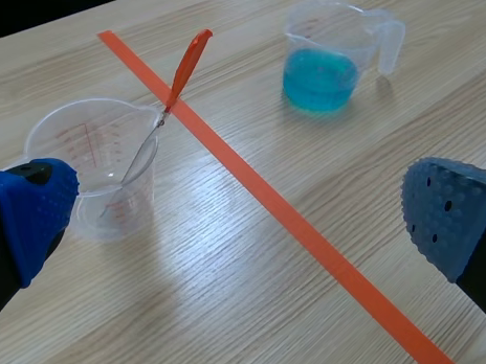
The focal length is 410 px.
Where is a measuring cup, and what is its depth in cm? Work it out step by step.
Position in the image: (335, 38)
Opposite edges: (330, 111), (350, 5)
Apparent span = √((350 - 330)² + (111 - 5)²) = 108 px
Physical span ≈ 11.2 cm
Distance = focal length · physical span / apparent span = 410 · 11.2 / 108 = 42.5 cm
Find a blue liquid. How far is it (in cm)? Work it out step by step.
Position in the image: (319, 77)
Opposite edges: (284, 76), (355, 86)
Apparent span = √((355 - 284)² + (86 - 76)²) = 72 px
Physical span ≈ 7.2 cm
Distance = focal length · physical span / apparent span = 410 · 7.2 / 72 = 41.0 cm
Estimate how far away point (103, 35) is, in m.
0.527
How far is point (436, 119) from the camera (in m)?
0.444
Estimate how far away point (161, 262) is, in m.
0.328
